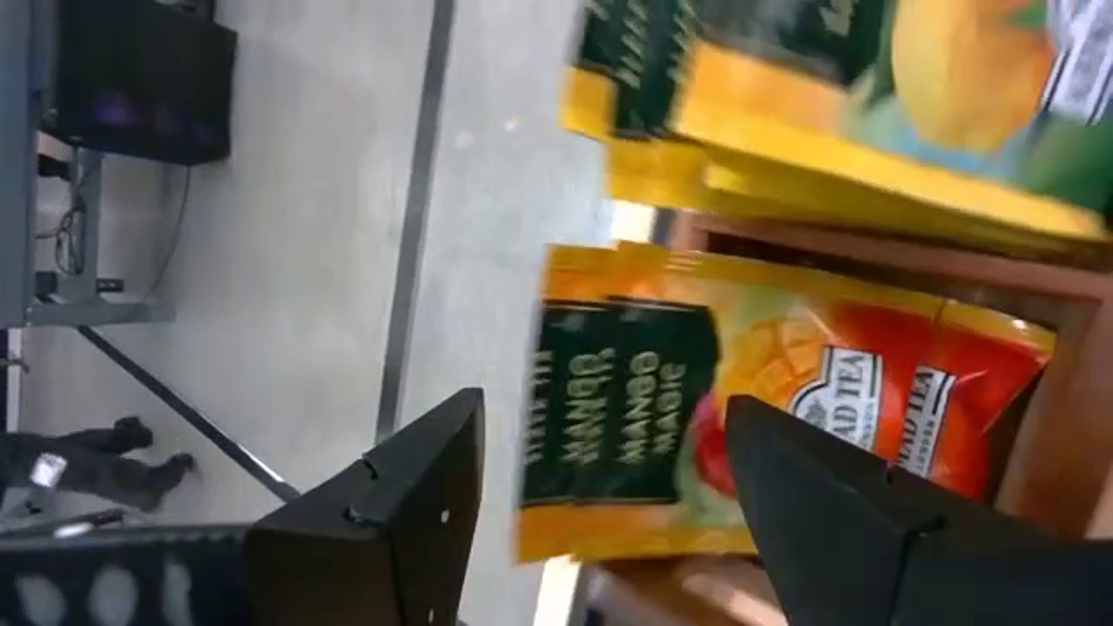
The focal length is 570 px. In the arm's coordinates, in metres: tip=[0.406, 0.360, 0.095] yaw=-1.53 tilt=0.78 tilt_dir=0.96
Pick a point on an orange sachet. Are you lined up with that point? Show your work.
Orange sachet: at (783, 392)
Going straight down, the gripper lands at: (619, 416)
Gap right in the image ≈ 0.023 m
Gap up in the image ≈ 0.004 m
Image right, in the arm's axes = (cos(yaw), sin(yaw)) = (cos(-1.53), sin(-1.53)) = (0.041, -0.999)
Image up, in the arm's axes = (-sin(yaw), cos(yaw)) = (0.999, 0.041)
Move = gap right * image right + gap up * image up = 0.023 * (0.041, -0.999) + 0.004 * (0.999, 0.041) = (0.005, -0.023) m
New position = tip + move = (0.406, 0.360) + (0.005, -0.023) = (0.411, 0.337) m
Distance to move = sqrt(0.005^2 + (-0.023)^2) = 0.024 m
Lined up (within 0.02 m)? 0.024 >= 0.02, so no
